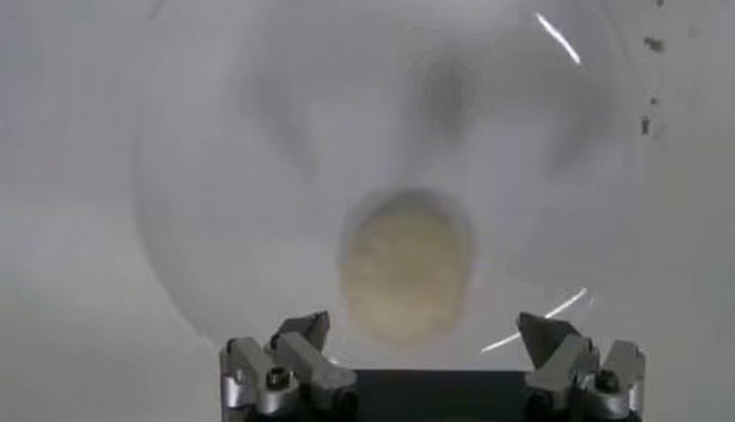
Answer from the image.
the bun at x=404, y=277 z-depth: 0.325 m
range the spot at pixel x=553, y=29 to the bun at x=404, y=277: 0.189 m
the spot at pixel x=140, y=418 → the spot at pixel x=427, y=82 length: 0.280 m
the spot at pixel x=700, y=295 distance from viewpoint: 0.339 m
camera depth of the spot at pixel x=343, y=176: 0.318 m
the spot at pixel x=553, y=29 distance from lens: 0.315 m
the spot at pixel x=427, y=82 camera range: 0.316 m
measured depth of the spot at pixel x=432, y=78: 0.316 m
